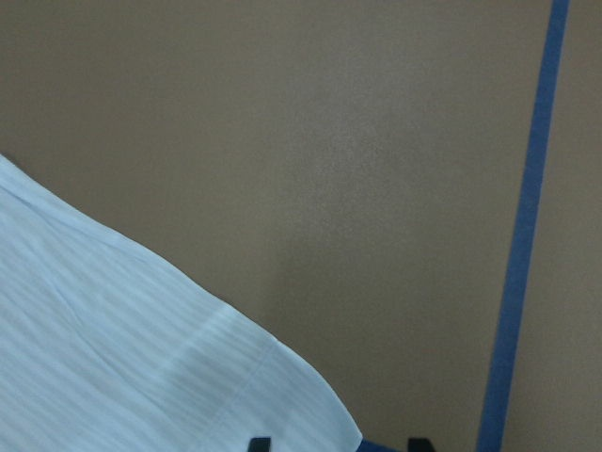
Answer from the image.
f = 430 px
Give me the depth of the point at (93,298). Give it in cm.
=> 18.7 centimetres.
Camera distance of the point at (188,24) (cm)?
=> 23.8 centimetres.
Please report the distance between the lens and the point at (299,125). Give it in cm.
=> 22.1 centimetres.
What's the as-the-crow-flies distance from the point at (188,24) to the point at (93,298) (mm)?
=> 153 millimetres.
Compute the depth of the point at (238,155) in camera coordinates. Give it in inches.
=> 8.4 inches.
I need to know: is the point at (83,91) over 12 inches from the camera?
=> No.
